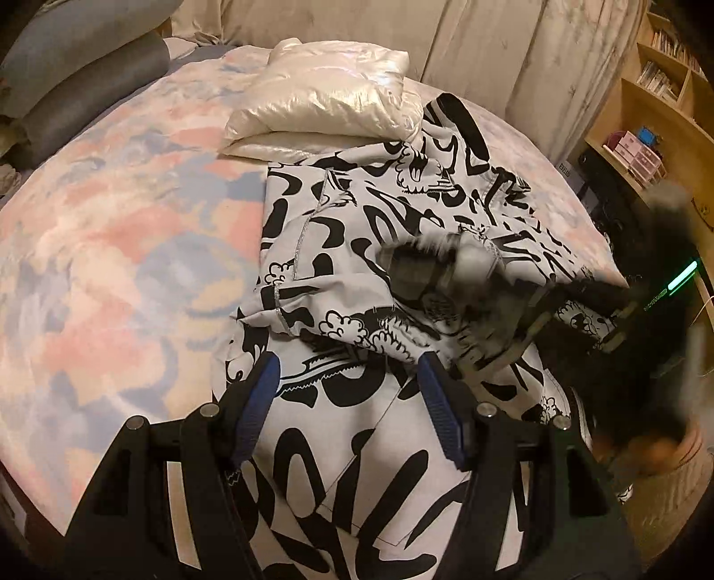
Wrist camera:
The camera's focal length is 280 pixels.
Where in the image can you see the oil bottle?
not visible
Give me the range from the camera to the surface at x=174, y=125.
37.7 centimetres
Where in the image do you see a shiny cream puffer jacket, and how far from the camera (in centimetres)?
x=330, y=103, 31.2 centimetres
